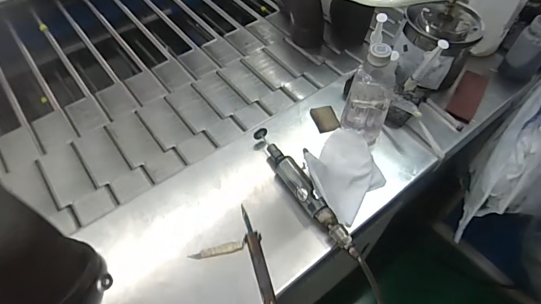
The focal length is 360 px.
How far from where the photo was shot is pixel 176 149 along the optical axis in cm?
67.3

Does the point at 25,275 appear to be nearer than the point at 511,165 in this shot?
Yes

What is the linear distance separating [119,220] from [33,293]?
0.268m

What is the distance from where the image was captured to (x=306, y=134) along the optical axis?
638 mm

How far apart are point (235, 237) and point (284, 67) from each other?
17.50 inches

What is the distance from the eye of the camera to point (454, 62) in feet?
2.201

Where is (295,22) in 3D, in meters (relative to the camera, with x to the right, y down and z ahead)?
(0.059, -0.311, 0.859)

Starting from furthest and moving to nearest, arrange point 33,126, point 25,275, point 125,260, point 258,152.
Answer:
point 33,126, point 258,152, point 125,260, point 25,275

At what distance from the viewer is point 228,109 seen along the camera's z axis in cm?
73.2

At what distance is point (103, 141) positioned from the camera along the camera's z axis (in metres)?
0.686

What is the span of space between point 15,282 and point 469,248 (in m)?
1.405

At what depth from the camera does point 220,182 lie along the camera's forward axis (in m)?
0.584

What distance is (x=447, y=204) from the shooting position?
132.6 cm

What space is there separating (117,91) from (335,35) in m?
0.546

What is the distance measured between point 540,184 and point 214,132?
781 millimetres

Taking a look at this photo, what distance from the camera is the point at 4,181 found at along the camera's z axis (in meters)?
0.629

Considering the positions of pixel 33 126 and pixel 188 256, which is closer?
pixel 188 256

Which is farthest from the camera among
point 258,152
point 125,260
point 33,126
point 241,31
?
point 241,31

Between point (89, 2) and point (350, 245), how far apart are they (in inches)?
37.96

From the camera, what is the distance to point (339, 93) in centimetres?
69.8

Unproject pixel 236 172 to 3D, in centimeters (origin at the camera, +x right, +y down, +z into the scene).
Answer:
(-5.6, 3.3, 59.3)

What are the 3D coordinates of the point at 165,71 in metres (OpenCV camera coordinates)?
(-0.236, -0.181, 0.811)

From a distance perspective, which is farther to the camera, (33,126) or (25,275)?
(33,126)
